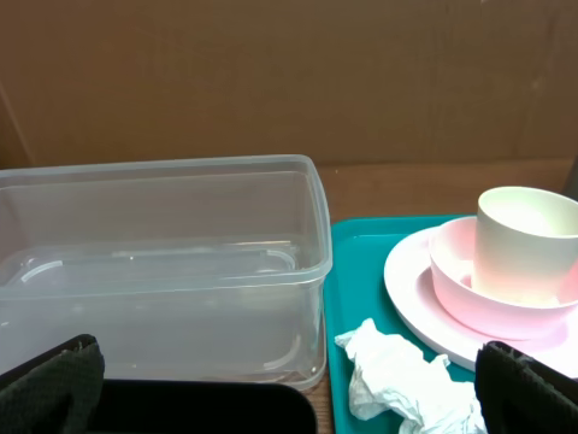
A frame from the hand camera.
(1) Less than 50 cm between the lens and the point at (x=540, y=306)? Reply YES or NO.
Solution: YES
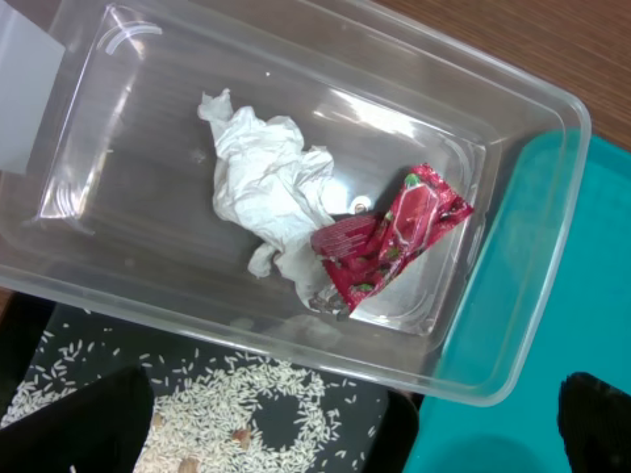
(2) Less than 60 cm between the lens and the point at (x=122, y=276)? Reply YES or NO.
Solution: YES
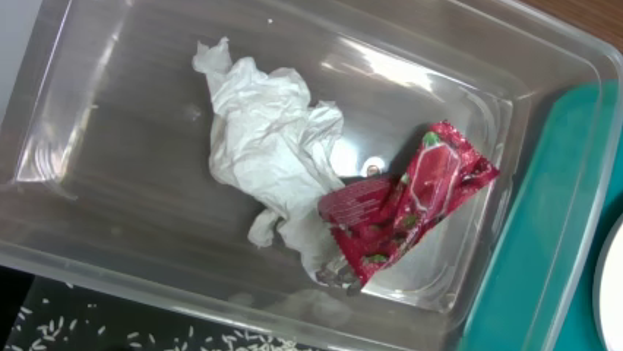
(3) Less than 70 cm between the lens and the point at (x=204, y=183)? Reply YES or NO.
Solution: YES
